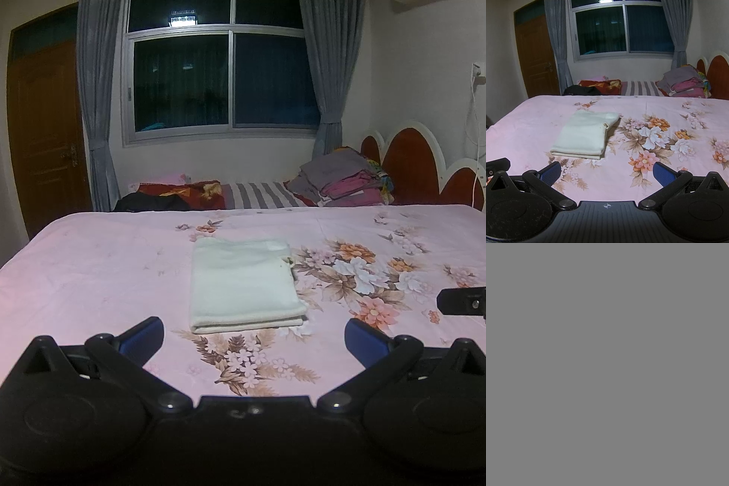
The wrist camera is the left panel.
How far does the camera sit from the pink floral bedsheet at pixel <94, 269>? 53.5 cm
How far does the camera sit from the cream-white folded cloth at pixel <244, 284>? 46.2 cm
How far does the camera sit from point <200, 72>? 189.4 cm
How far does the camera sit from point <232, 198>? 187.9 cm
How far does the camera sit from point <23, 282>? 46.2 cm
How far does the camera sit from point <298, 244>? 66.1 cm
